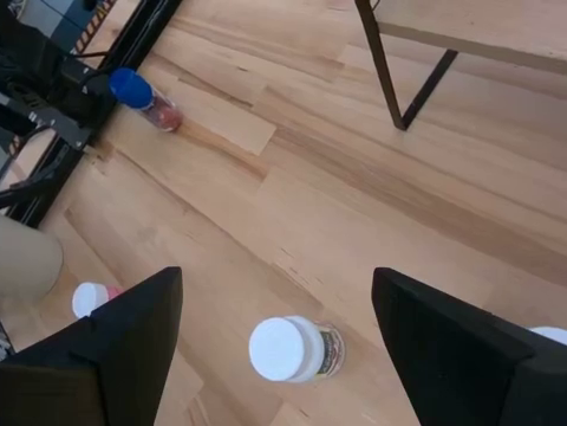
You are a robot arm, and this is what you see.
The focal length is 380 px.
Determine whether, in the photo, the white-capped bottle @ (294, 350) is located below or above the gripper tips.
The white-capped bottle @ (294, 350) appears below the gripper tips in the photo.
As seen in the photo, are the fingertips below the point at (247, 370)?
No.
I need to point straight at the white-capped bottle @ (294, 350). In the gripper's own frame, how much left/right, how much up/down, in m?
Shift 0.024 m to the right and 0.125 m down.
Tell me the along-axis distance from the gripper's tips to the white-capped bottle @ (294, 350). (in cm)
Roughly 12.0 cm ahead of the tips.
